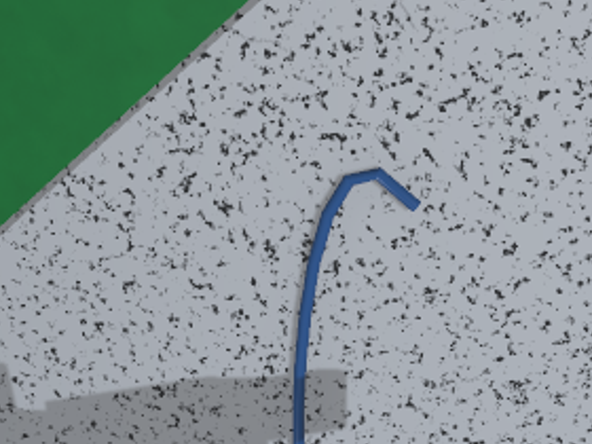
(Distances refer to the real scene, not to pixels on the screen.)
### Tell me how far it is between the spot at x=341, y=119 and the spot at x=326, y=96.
0.7 cm

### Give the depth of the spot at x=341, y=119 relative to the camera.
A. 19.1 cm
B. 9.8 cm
A

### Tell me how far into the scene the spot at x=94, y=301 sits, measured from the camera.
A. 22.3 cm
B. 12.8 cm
A

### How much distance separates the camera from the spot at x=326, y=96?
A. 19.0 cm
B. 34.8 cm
A

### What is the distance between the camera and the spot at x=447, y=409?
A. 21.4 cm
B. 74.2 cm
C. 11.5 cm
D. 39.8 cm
A

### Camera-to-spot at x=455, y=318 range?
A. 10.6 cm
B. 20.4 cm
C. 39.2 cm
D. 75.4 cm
B

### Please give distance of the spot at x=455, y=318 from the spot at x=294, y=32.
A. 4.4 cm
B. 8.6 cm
B

